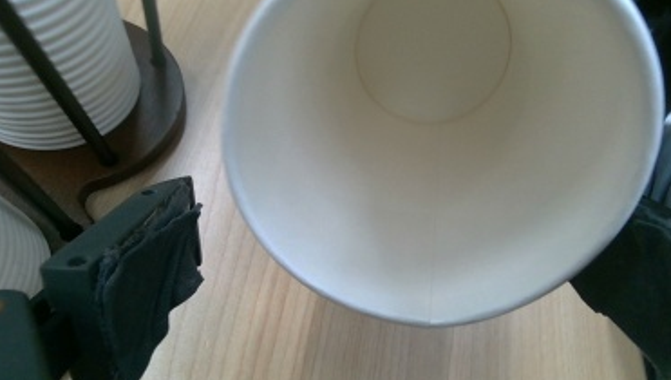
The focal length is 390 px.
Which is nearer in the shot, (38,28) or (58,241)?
(38,28)

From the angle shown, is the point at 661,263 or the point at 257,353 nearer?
the point at 661,263

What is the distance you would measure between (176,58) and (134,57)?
0.025 meters

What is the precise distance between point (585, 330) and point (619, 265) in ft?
0.597

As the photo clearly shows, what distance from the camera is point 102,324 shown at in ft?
0.205

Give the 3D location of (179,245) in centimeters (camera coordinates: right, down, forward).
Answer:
(-3.2, 1.1, 8.1)

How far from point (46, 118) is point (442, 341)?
0.677 ft

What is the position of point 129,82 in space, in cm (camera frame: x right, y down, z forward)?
(-10.1, -5.3, 19.1)

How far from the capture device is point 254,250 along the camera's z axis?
19.5 centimetres

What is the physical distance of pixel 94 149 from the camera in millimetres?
172

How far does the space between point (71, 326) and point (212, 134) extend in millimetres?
164

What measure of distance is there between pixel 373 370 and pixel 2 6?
18.9 cm

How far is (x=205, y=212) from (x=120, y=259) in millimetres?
135

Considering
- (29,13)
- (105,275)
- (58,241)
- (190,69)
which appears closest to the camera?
(105,275)

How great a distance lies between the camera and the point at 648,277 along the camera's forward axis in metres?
0.066

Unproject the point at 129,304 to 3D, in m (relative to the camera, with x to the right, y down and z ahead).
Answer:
(-0.036, 0.020, 0.068)

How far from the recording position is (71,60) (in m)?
0.150

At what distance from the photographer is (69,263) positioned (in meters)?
0.062

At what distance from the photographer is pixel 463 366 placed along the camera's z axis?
0.634 feet

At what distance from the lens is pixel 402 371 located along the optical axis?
0.186 metres

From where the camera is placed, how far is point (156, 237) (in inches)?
2.89

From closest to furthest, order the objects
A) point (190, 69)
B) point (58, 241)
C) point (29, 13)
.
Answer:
point (29, 13) < point (58, 241) < point (190, 69)

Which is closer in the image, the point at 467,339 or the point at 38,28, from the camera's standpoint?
the point at 38,28
